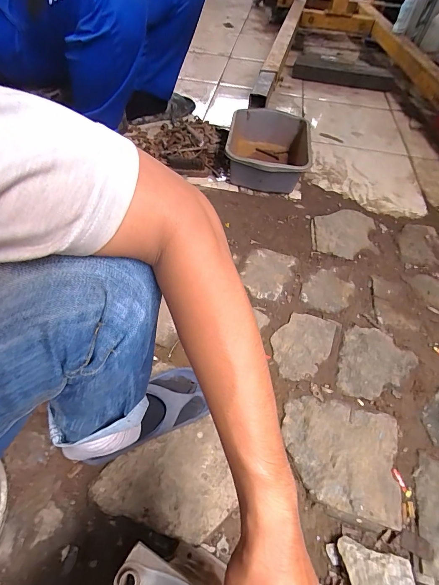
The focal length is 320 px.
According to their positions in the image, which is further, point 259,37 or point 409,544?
point 259,37

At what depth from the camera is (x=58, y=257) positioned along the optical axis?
180 millimetres

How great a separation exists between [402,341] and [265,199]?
22.03 inches

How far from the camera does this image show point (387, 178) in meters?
1.104

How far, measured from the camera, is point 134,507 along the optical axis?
0.500 metres

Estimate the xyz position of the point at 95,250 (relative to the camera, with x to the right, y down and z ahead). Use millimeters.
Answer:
(-69, -24, 174)

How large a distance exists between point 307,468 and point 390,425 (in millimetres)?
180

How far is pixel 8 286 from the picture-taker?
181 millimetres

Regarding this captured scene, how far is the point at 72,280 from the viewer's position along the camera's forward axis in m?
0.183

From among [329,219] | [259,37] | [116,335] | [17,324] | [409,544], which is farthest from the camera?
[259,37]

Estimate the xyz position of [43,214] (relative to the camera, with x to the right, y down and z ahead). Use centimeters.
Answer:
(-8.6, -3.9, 15.2)

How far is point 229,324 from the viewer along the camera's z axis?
217 millimetres

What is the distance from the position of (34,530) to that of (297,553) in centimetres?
45.5

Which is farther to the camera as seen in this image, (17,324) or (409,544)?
(409,544)

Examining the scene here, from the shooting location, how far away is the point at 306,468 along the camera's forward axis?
1.834ft

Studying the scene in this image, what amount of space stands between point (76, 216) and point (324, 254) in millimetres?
801

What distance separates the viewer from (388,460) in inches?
22.51

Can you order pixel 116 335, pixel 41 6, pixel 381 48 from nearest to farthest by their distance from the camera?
pixel 116 335 → pixel 41 6 → pixel 381 48

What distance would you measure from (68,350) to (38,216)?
9.8cm

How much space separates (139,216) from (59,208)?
0.041m

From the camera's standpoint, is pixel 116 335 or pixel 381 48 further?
pixel 381 48

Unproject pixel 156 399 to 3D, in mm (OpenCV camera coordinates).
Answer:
(-106, 177, 535)

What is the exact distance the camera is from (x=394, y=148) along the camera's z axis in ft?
4.028
